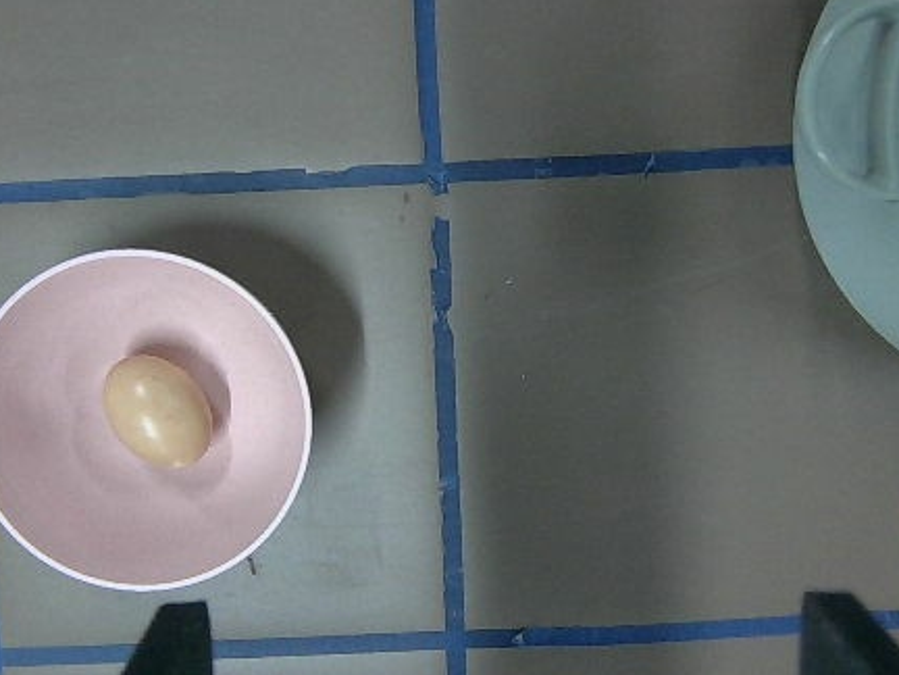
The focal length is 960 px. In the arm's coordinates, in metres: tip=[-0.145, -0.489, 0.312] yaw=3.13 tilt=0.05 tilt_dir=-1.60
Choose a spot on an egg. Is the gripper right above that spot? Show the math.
Egg: pixel (157, 409)
Where the gripper would land: (454, 355)
Gap right in the image ≈ -0.139 m
Gap up in the image ≈ -0.017 m
Image right, in the arm's axes = (cos(yaw), sin(yaw)) = (cos(3.13), sin(3.13)) = (-1.000, 0.012)
Image up, in the arm's axes = (-sin(yaw), cos(yaw)) = (-0.012, -1.000)
Move = gap right × image right + gap up × image up = -0.139 × (-1.000, 0.012) + (-0.017) × (-0.012, -1.000) = (0.139, 0.015) m
New position = tip + move = (-0.145, -0.489) + (0.139, 0.015) = (-0.006, -0.474) m
Distance to move = √(0.139² + 0.015²) = 0.140 m
Lined up (within 0.02 m)? 0.140 ≥ 0.02, so no
